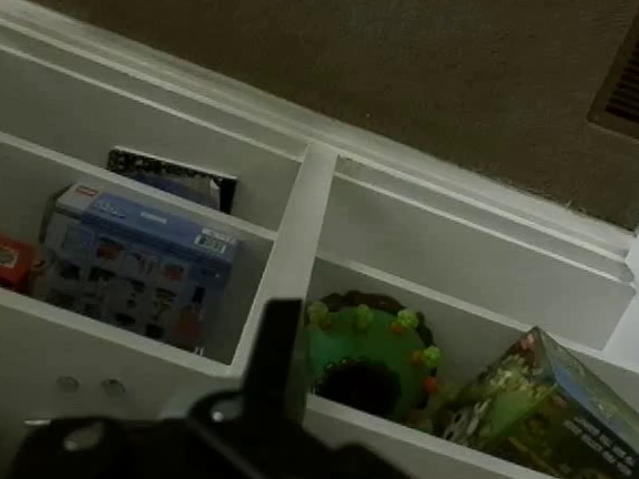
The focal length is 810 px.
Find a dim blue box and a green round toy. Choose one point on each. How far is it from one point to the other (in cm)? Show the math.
Dim blue box: pixel (137, 268), depth ≈ 86.2 cm
Green round toy: pixel (373, 355), depth ≈ 88.9 cm
Offset across the image ≈ 26.8 cm
Depth offset = 88.9 − 86.2 = 2.7 cm
Total distance = √(offset across the image² + depth offset²) = √(26.8² + 2.7²) = 26.9 cm
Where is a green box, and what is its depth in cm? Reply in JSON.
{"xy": [536, 413], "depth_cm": 83.2}
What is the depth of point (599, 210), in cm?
128.8
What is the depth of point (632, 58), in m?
1.196
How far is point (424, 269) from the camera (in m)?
1.209
